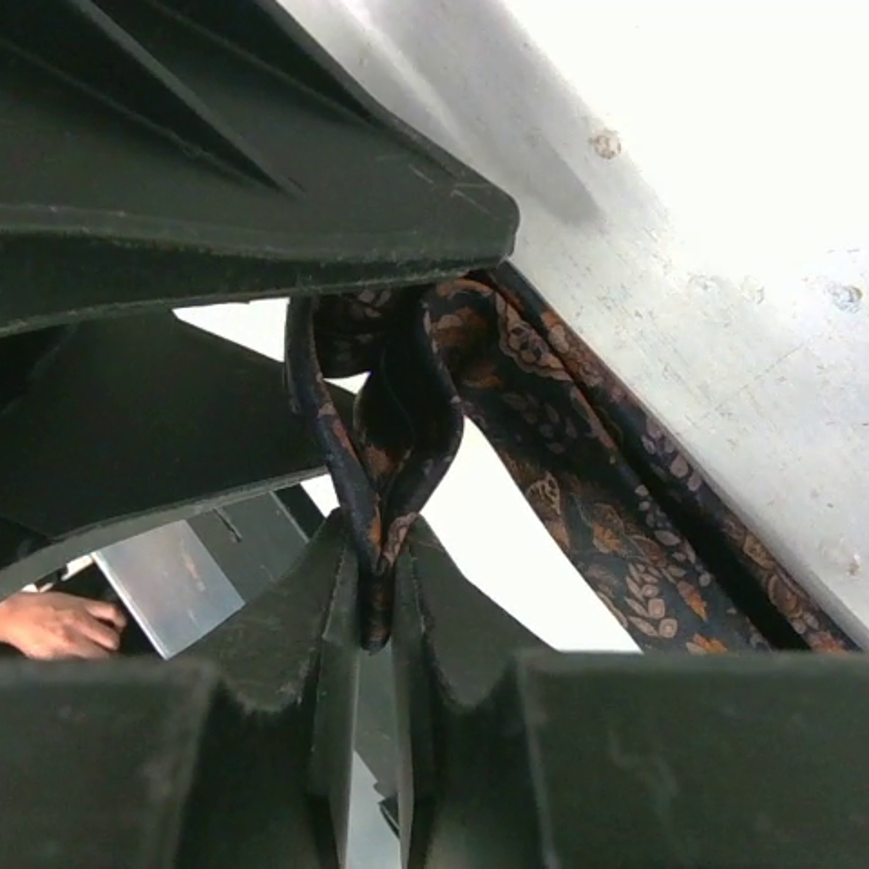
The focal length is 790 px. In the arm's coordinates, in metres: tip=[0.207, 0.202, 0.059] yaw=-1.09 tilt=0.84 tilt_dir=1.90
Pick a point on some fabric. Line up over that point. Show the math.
Fabric: pixel (467, 352)
Where the gripper would land: (510, 434)
Gap right in the image ≈ -0.014 m
Gap up in the image ≈ 0.014 m
Image right, in the arm's axes = (cos(yaw), sin(yaw)) = (cos(-1.09), sin(-1.09)) = (0.462, -0.887)
Image up, in the arm's axes = (-sin(yaw), cos(yaw)) = (0.887, 0.462)
Move = gap right * image right + gap up * image up = -0.014 * (0.462, -0.887) + 0.014 * (0.887, 0.462) = (0.006, 0.019) m
Target = tip + move = (0.207, 0.202) + (0.006, 0.019) = (0.213, 0.221) m
Length of the move = sqrt(0.006^2 + 0.019^2) = 0.01992 m
Lined up to begin with (within 0.02 m)? 0.01992 < 0.02, so yes
